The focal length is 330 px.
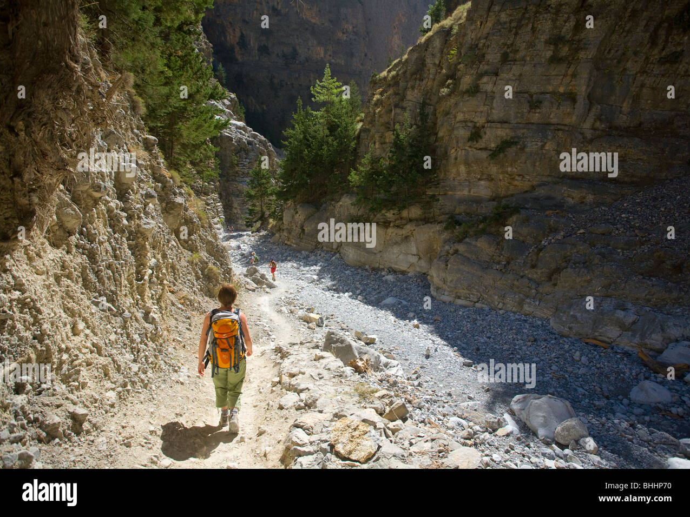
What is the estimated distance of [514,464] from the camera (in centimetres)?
548

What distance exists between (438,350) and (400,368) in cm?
247

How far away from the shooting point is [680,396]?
8.18 metres

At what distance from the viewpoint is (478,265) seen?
15.0 metres

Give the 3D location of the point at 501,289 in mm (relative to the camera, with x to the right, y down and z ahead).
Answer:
(6614, 1311, 13999)

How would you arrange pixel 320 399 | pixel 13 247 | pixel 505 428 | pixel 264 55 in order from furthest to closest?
pixel 264 55
pixel 505 428
pixel 320 399
pixel 13 247

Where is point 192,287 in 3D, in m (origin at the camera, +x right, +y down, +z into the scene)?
(-4.11, 0.80, 9.05)

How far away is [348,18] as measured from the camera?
71498 millimetres

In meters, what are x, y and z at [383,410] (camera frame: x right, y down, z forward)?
(0.67, 2.64, 5.80)

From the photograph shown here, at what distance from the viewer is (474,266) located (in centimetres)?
1507

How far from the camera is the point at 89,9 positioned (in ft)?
22.5

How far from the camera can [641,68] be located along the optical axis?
565 inches

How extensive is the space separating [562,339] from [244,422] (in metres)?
10.8

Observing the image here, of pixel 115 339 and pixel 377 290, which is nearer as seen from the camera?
pixel 115 339

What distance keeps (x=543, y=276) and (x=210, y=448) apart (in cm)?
1342

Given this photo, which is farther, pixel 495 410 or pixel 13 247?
pixel 495 410

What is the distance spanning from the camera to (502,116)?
15884 millimetres

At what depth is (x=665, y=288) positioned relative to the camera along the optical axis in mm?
10897

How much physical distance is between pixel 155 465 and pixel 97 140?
5.02 meters

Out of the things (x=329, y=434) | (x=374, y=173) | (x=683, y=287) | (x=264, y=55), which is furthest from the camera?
(x=264, y=55)

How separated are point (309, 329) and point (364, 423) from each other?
6.50 metres

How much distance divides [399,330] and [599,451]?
273 inches

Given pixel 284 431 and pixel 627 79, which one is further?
pixel 627 79
